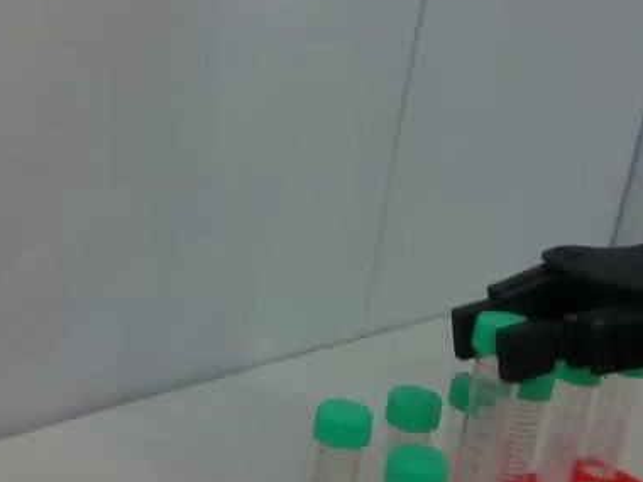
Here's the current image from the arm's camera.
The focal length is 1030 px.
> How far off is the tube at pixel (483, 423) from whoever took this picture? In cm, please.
Depth: 39.9 centimeters.
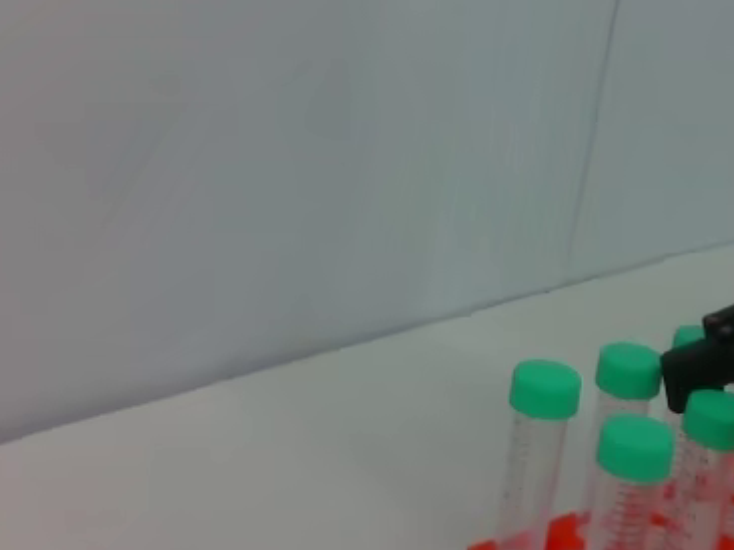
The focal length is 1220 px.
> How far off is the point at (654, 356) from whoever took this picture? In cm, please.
Depth: 39.1 centimeters.
